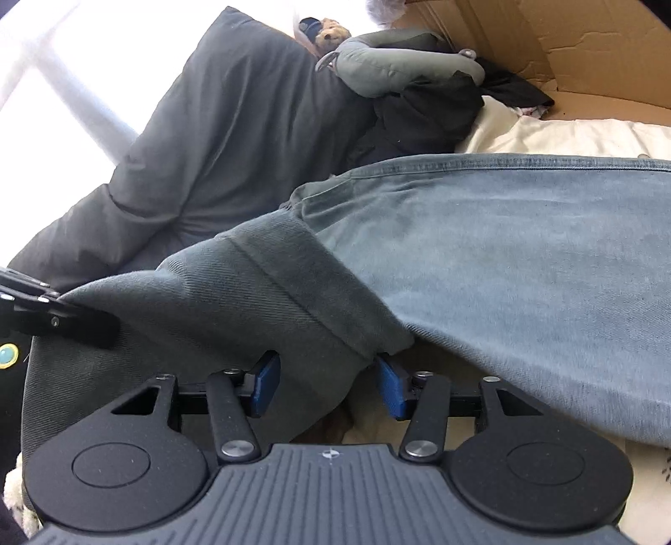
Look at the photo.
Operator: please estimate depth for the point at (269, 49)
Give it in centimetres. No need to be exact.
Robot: 44 cm from the camera.
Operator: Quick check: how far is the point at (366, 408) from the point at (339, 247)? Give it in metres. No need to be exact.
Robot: The distance is about 0.20 m.
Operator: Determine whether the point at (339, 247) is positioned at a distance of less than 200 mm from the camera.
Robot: No
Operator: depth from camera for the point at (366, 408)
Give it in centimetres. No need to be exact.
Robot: Somewhere near 21 cm.
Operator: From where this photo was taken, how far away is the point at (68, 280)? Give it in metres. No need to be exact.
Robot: 0.49 m, roughly.
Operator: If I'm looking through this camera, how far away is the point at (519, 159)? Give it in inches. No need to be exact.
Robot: I'd say 10 in.
